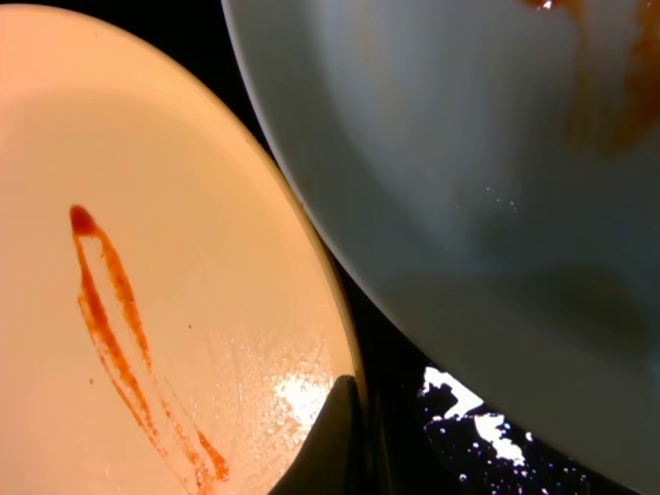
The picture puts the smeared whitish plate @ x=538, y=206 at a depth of 7.5 cm.
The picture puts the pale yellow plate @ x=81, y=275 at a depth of 13.6 cm.
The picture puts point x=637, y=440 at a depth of 6.5 cm.
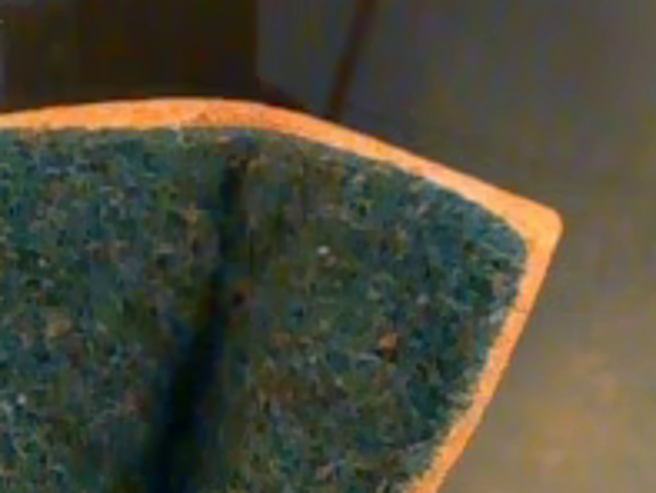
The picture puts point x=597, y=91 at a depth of 13.5 cm.
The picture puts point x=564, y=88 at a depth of 13.4 cm.
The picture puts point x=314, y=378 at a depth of 9.1 cm.
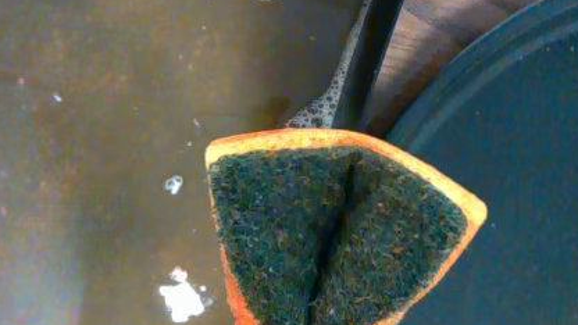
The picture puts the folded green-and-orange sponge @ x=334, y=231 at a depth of 8.9 cm.
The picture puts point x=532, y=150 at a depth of 19.5 cm.
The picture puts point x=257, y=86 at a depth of 19.8 cm.
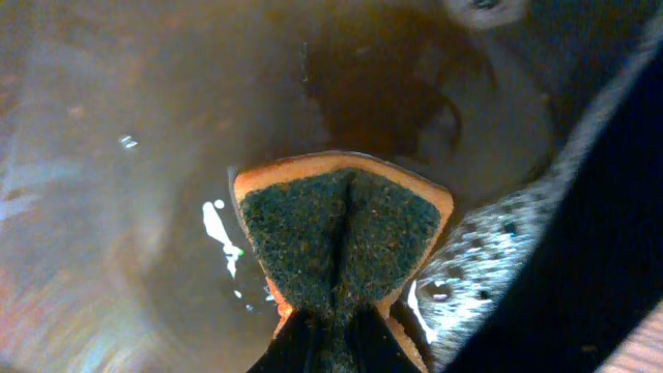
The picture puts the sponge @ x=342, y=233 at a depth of 8.4 cm.
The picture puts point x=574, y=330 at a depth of 10.7 cm.
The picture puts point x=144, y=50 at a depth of 8.9 cm.
